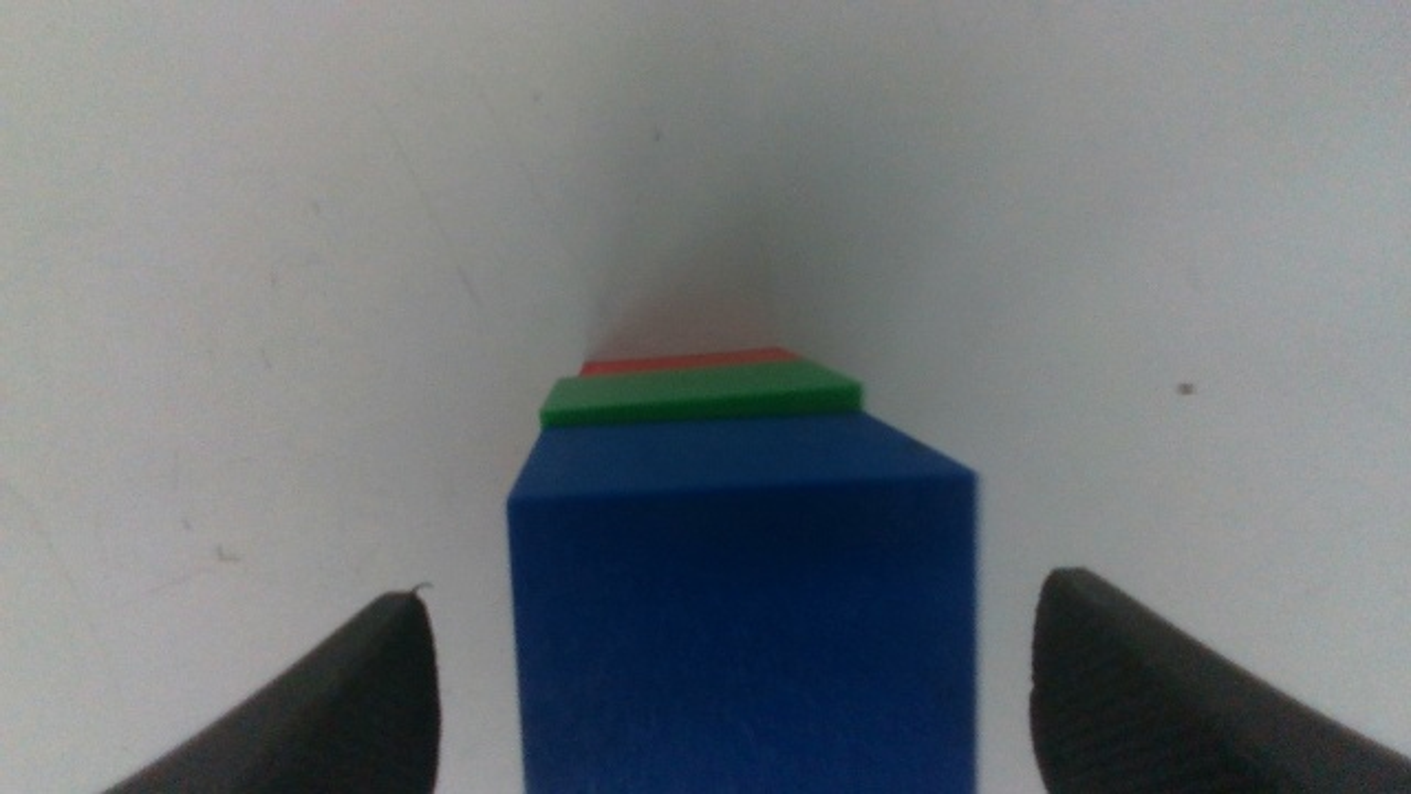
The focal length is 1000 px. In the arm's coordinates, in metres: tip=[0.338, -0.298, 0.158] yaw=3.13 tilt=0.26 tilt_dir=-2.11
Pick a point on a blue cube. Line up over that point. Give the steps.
Blue cube: at (741, 550)
Spot straight below the gripper: (715, 600)
Gap right in the picture ~ 0.004 m
Gap up in the picture ~ 0.007 m
Picture right, in the arm's axes = (cos(yaw), sin(yaw)) = (cos(3.13), sin(3.13)) = (-1.000, 0.012)
Picture up, in the arm's axes = (-sin(yaw), cos(yaw)) = (-0.012, -1.000)
Move = gap right * picture right + gap up * picture up = 0.004 * (-1.000, 0.012) + 0.007 * (-0.012, -1.000) = (-0.004, -0.007) m
Target = tip + move = (0.338, -0.298) + (-0.004, -0.007) = (0.334, -0.305) m
Length of the move = sqrt((-0.004)**2 + (-0.007)**2) = 0.008 m
Lined up before moving (within 0.02 m)? 0.008 < 0.02, so yes
